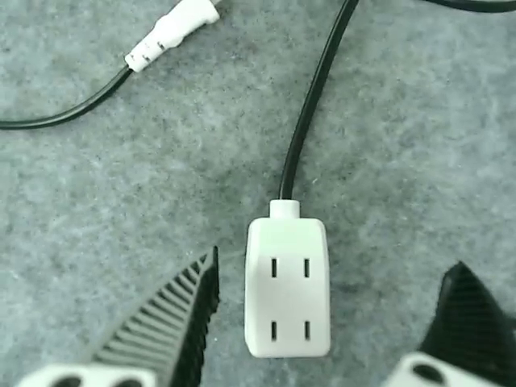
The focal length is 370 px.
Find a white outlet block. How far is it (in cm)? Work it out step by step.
Position in the image: (286, 286)
Opposite edges: (287, 200), (287, 357)
Size in pixels = 357 - 200 = 157 px
Real size ≈ 5.2 cm
Depth = focal length · real size / size in pixels = 370 · 5.2 / 157 = 12.3 cm
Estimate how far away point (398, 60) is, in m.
0.143
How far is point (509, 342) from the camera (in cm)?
7.3
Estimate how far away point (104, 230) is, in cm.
15.0
